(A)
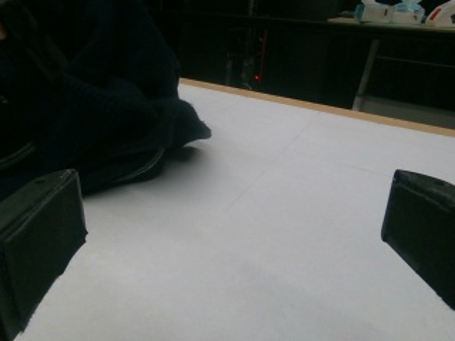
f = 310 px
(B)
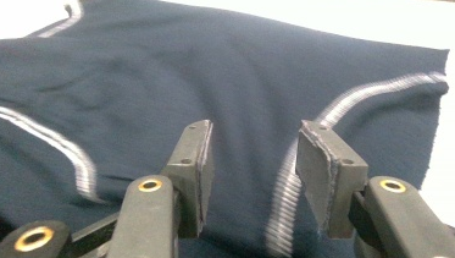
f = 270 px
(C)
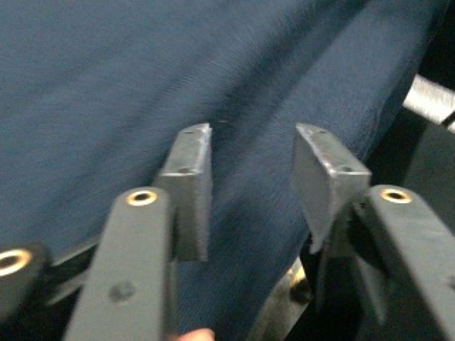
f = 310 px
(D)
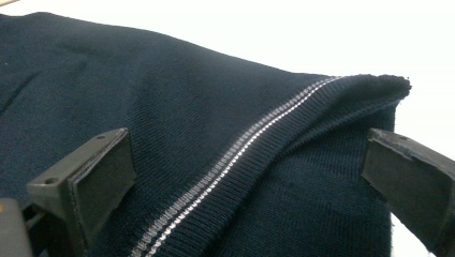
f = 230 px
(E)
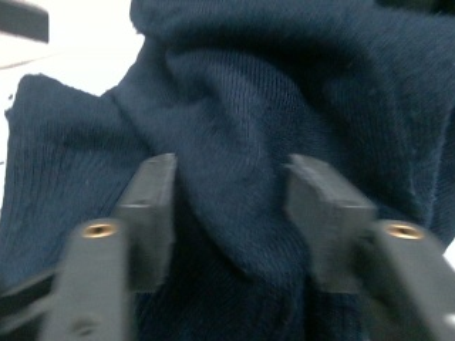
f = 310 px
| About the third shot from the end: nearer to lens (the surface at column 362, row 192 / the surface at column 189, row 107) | The surface at column 362, row 192 |
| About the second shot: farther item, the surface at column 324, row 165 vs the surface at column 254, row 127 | The surface at column 254, row 127 |
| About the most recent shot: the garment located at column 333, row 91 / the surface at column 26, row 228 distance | 0.12 metres |
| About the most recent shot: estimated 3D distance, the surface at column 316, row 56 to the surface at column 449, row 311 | 0.09 metres |
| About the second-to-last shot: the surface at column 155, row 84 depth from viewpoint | 0.18 metres |
